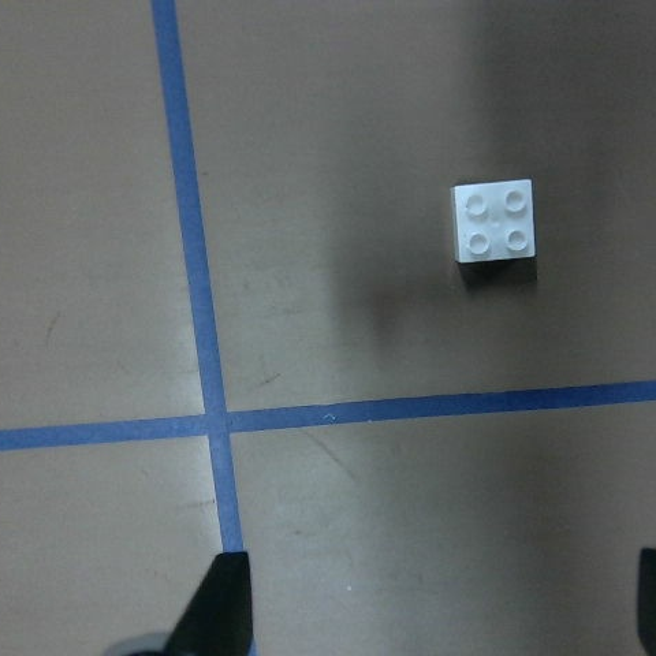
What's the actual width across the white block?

Approx. 3.2cm.

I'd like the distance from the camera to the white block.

Approx. 26.3cm.

